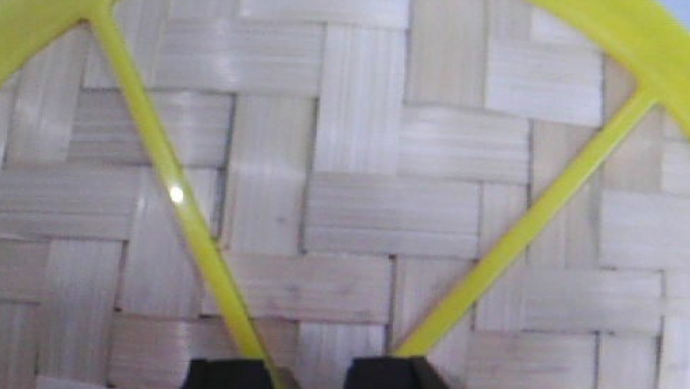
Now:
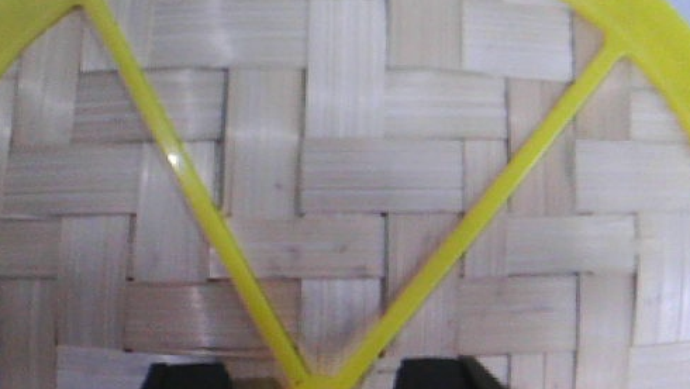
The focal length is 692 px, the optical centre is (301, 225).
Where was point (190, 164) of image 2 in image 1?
moved
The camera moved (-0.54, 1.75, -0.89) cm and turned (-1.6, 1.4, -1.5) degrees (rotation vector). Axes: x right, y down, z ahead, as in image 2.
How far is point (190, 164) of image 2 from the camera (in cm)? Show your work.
Same point in image 1: it moved, so can't triangulate
Depth ~ 14.0 cm
